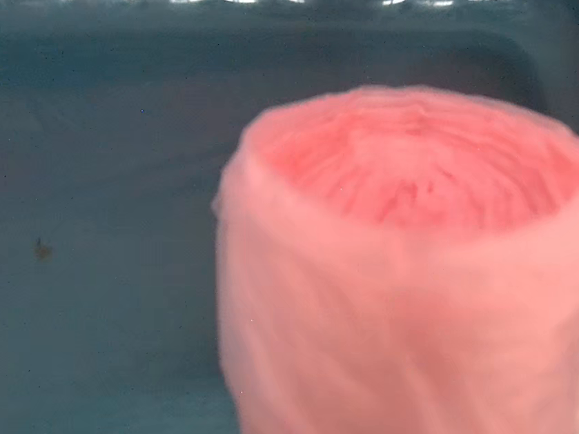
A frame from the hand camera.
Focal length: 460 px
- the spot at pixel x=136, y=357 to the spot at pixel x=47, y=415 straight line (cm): 2.6
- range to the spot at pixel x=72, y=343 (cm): 15.4
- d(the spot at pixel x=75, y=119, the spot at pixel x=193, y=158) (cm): 3.9
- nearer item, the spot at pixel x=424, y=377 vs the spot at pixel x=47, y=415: spot at pixel x=424, y=377
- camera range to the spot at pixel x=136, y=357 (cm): 15.2
